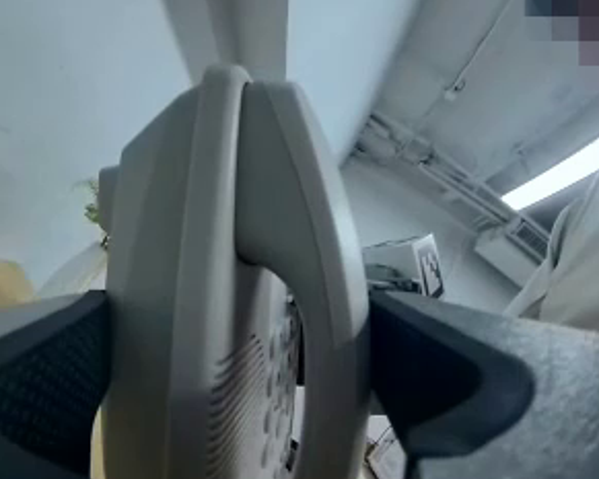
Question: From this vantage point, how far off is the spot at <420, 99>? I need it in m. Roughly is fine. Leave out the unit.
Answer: 2.5

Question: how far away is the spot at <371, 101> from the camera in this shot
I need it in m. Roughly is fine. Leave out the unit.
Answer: 2.4

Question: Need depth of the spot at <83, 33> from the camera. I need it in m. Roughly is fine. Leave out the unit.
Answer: 0.3

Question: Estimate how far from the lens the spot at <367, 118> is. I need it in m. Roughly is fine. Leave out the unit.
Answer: 2.9

